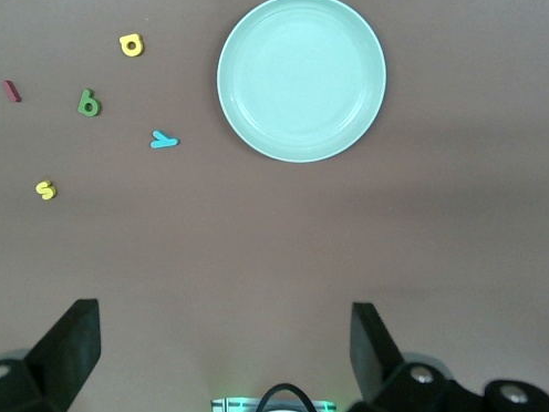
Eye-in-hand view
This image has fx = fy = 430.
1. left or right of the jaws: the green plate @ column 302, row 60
From what I can see, right.
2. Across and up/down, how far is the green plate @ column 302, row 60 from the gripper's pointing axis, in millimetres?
Shift 69 millimetres right and 133 millimetres up.
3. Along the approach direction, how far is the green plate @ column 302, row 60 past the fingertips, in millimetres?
373 millimetres more.
